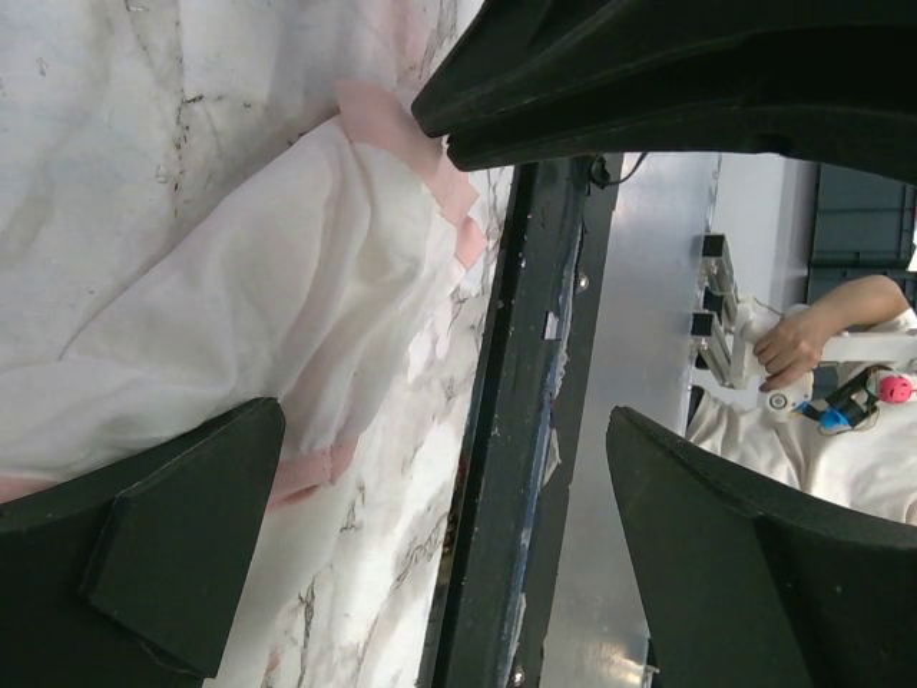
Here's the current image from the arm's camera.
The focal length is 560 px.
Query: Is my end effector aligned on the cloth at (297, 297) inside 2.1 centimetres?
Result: nope
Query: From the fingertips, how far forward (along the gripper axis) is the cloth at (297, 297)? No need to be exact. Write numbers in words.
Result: two centimetres
